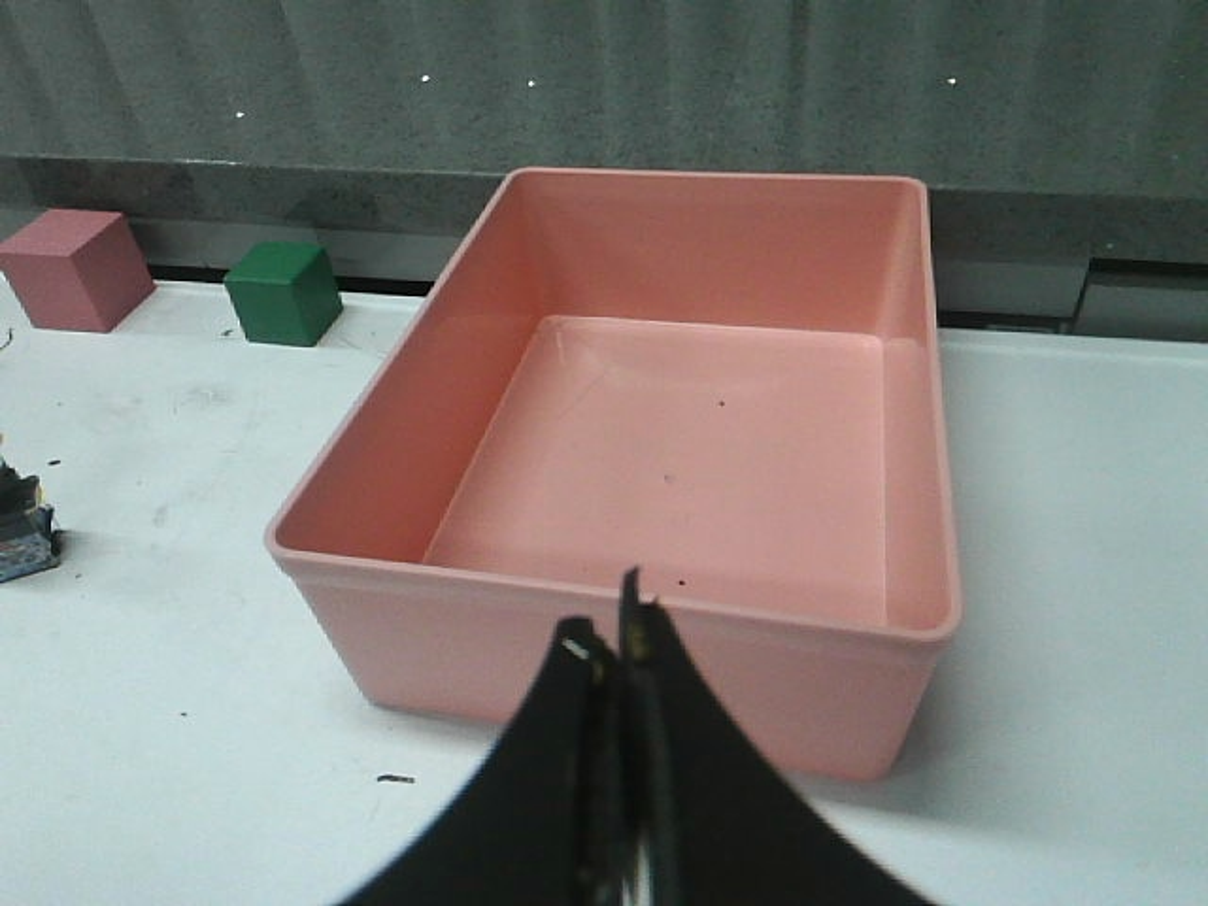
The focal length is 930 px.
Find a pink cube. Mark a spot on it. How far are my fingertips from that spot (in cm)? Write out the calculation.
Where the fingertips would meet: at (622, 686), depth ≈ 11.7 cm
Pink cube: at (78, 274), depth ≈ 61.6 cm
Ahead = object depth - fingertip depth = 61.6 - 11.7 = 49.9 cm
Right of the fingertips ≈ -34.4 cm
Down from the fingertips ≈ -13.5 cm
Straight-line distance = sqrt(ahead^2 + right^2 + down^2) = sqrt(49.9^2 + (-34.4)^2 + (-13.5)^2) = 62.1 cm
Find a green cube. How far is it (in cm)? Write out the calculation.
Pixel: (284, 291)
Edge pixels: (229, 294), (338, 294)
Span in the image = 338 - 229 = 109 px
Actual span ≈ 6.8 cm
Distance = focal length * actual span / span in the image = 930 * 6.8 / 109 = 58.0 cm
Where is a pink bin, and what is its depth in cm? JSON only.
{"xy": [669, 372], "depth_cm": 56.1}
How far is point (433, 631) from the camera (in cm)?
34.3
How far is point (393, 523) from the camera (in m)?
0.43
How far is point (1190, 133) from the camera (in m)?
0.56
